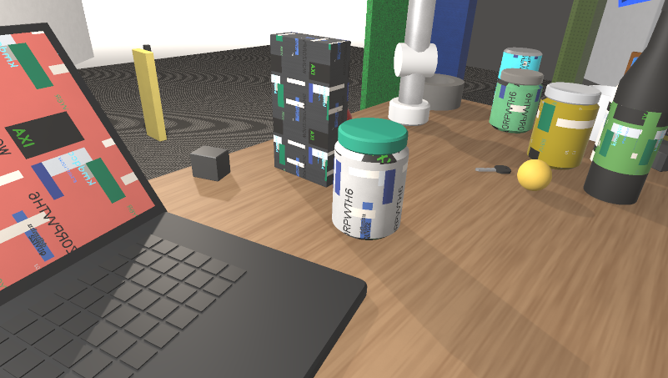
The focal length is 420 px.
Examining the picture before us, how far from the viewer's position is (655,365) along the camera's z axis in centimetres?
29.7

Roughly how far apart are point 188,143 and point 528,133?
2297mm

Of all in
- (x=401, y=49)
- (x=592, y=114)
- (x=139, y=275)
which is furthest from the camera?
(x=401, y=49)

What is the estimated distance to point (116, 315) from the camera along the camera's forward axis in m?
0.304

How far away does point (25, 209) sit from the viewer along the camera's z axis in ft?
1.119

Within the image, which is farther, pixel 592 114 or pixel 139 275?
pixel 592 114

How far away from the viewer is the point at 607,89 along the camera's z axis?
72.0cm

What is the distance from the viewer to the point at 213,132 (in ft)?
9.292

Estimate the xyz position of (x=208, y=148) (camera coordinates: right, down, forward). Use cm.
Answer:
(-15.8, -5.0, 53.2)

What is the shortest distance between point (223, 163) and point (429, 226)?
26.3 cm

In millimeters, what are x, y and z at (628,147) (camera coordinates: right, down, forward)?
(335, -48, 478)

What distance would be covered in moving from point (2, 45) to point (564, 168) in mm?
657

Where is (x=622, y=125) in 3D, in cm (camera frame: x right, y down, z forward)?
(32.7, -7.2, 47.6)

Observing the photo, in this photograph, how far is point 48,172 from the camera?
0.363m

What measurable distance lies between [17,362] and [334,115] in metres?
0.354

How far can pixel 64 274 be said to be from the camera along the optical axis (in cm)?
34.3

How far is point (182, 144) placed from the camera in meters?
2.619

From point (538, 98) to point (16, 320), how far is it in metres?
0.732

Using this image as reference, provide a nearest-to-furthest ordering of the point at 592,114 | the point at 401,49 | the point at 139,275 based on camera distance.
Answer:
the point at 139,275
the point at 592,114
the point at 401,49

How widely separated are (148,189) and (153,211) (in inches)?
0.94

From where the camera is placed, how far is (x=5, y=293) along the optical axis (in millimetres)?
315

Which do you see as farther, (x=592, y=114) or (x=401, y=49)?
(x=401, y=49)
